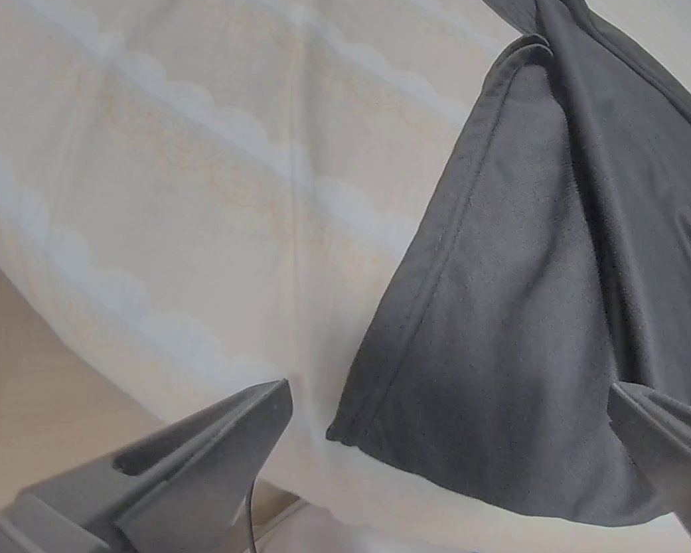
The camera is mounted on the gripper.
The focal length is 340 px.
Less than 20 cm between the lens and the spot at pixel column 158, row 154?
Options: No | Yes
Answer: Yes
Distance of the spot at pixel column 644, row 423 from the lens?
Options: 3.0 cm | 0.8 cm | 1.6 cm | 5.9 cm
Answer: 5.9 cm
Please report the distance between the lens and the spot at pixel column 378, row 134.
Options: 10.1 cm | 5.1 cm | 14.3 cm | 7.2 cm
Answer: 14.3 cm
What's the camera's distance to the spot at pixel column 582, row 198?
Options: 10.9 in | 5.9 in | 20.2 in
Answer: 5.9 in
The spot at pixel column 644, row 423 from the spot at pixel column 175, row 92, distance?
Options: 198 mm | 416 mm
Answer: 198 mm
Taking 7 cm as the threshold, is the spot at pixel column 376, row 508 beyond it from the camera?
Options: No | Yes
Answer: Yes
